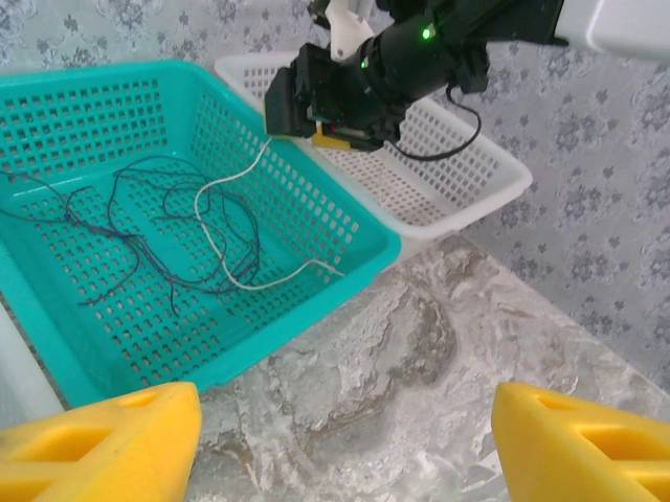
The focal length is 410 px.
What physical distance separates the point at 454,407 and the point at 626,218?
31.2cm

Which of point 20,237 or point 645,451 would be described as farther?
point 20,237

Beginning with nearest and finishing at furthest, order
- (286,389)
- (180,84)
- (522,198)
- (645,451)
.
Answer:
(645,451)
(286,389)
(180,84)
(522,198)

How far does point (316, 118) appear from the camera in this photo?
33.0cm

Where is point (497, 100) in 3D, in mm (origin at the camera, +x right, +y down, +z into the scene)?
(204, -195, 528)

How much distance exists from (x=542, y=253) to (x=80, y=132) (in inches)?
22.88

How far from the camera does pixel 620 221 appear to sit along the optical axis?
1.586 feet

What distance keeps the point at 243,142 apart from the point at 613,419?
1.398ft

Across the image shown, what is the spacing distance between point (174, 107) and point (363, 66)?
10.87 inches

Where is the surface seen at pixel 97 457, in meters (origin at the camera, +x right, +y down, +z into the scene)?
(-0.036, 0.031, 0.060)

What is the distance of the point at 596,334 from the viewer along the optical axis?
1.816 feet

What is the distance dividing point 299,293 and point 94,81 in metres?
0.297

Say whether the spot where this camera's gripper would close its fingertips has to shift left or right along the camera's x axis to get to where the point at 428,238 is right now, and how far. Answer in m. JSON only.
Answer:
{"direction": "right", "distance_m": 0.076}

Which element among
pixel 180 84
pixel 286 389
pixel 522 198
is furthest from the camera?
pixel 522 198

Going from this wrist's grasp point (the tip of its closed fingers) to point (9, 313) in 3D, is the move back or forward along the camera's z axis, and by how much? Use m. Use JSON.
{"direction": "forward", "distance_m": 0.134}

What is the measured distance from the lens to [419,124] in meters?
0.588

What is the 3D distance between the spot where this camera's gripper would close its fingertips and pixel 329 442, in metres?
0.261

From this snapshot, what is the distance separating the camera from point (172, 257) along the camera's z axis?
1.320 feet

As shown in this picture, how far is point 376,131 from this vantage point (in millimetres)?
352

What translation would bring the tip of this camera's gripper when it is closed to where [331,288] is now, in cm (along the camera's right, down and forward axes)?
(-0.8, -0.9, 20.3)

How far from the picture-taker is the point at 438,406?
1.222 ft

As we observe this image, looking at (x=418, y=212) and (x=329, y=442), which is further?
(x=418, y=212)

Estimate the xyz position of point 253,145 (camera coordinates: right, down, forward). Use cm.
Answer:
(-9.1, -11.1, 43.3)

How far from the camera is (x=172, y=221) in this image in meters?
0.434

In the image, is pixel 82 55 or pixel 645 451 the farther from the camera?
pixel 82 55

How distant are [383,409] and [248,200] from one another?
260 millimetres

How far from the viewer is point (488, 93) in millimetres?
533
